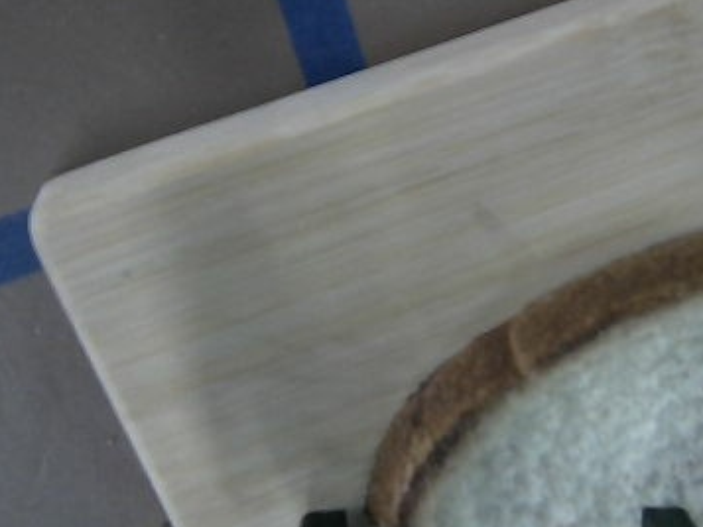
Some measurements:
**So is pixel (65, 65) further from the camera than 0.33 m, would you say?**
no

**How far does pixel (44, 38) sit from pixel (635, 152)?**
0.090 m

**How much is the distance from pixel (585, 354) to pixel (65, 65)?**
0.087 m

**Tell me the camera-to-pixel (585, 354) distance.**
0.137 m

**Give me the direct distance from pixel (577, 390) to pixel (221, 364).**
0.054 m

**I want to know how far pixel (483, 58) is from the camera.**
0.132 m

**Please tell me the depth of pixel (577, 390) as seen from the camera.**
0.139 m

